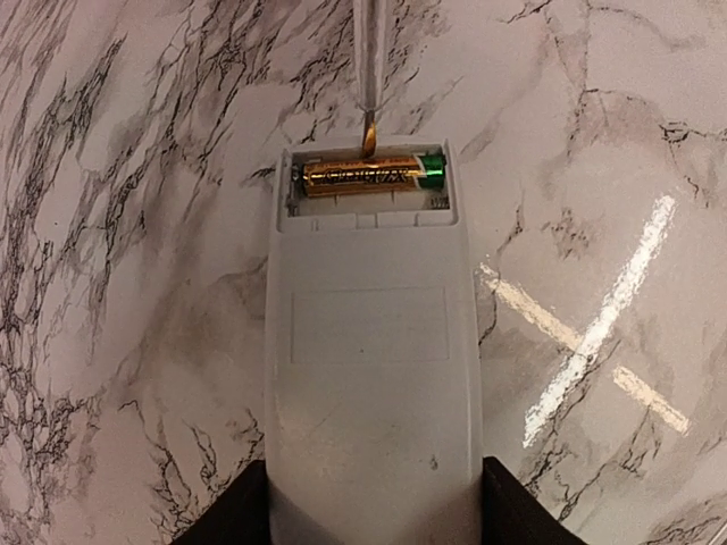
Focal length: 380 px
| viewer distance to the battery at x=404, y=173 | 0.11 m |
